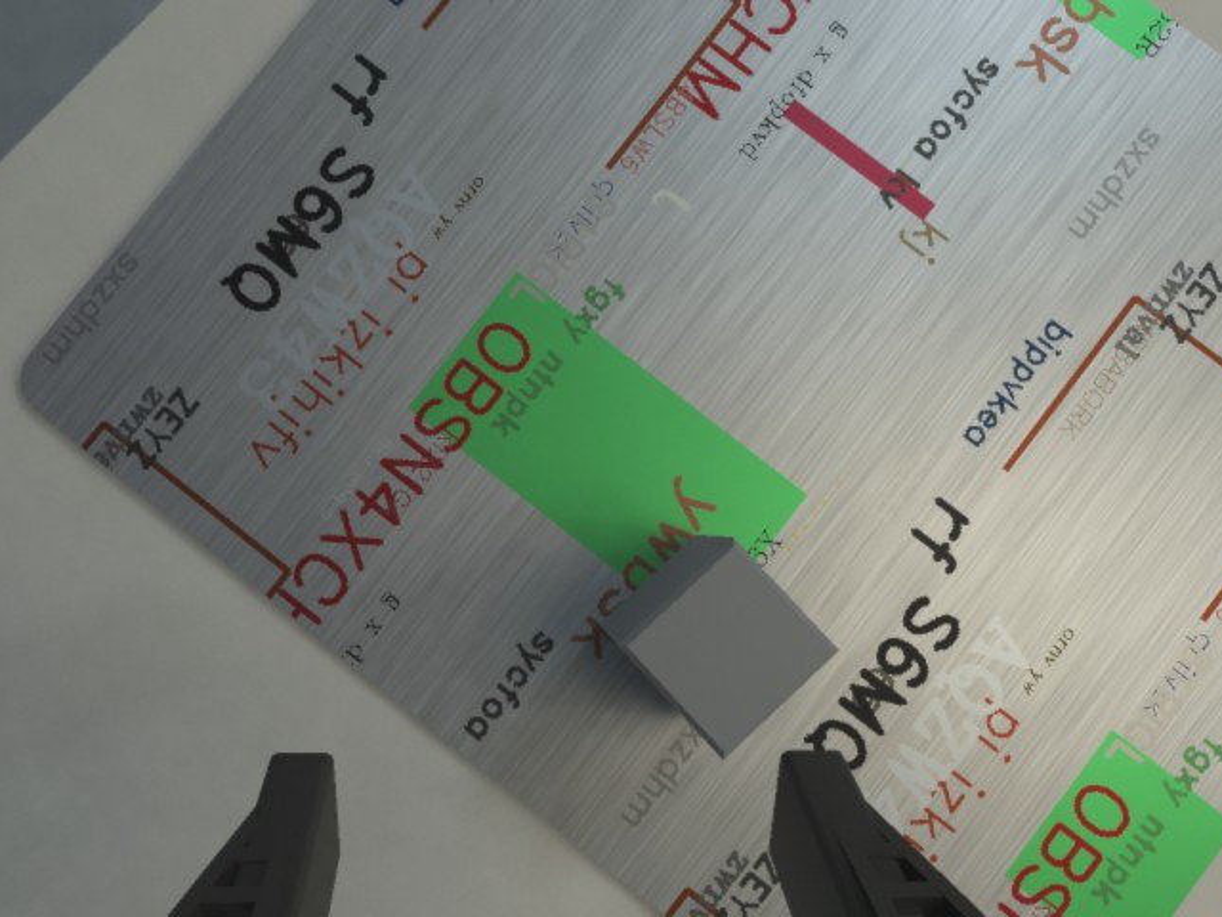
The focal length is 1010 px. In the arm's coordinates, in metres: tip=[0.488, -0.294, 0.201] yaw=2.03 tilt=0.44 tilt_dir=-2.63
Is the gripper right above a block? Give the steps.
Block: at (718, 639)
Where the gripper would land: (538, 690)
Gap right in the image ≈ 0.036 m
Gap up in the image ≈ 0.018 m
Image right, in the arm's axes = (cos(yaw), sin(yaw)) = (cos(2.03), sin(2.03)) = (-0.443, 0.896)
Image up, in the arm's axes = (-sin(yaw), cos(yaw)) = (-0.896, -0.443)
Move = gap right * image right + gap up * image up = 0.036 * (-0.443, 0.896) + 0.018 * (-0.896, -0.443) = (-0.032, 0.024) m
Goal = tip + move = (0.488, -0.294) + (-0.032, 0.024) = (0.456, -0.270) m
Distance to move = sqrt((-0.032)^2 + 0.024^2) = 0.040 m
Lined up (within 0.02 m)? 0.040 >= 0.02, so no
